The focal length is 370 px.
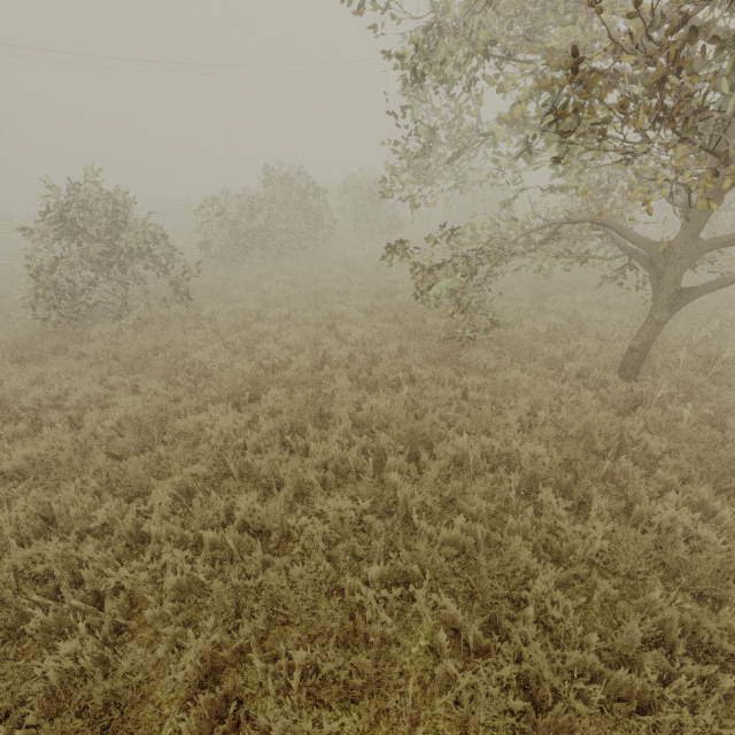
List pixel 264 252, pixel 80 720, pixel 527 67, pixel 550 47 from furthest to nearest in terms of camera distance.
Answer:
pixel 264 252
pixel 527 67
pixel 550 47
pixel 80 720

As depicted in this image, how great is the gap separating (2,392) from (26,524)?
3491 millimetres

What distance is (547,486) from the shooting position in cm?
446

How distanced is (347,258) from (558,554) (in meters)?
13.4

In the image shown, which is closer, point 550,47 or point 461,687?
point 461,687

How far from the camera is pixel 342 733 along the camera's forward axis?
2.82m

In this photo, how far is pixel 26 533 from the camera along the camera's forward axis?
4.11 metres

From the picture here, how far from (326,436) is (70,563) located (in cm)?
322

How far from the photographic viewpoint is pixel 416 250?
1541 cm

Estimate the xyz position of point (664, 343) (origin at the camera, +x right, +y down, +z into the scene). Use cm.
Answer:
(567, -45, 702)

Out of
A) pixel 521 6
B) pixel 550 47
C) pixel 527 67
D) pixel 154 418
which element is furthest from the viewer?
pixel 154 418

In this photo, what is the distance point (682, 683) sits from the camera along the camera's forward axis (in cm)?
271

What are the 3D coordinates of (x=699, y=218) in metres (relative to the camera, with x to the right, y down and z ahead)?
(4.29, -1.92, 4.74)

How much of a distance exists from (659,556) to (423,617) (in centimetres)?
264

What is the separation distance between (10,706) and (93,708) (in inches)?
26.9

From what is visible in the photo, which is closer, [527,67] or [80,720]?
[80,720]

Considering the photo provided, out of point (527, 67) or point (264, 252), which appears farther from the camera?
point (264, 252)

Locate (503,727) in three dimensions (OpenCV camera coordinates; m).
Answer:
(1.04, 2.75, 2.80)

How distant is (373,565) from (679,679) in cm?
243

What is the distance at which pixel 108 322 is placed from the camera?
968 centimetres

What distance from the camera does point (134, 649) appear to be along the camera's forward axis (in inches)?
133

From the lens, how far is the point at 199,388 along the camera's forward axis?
694 centimetres

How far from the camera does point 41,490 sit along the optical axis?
15.9ft
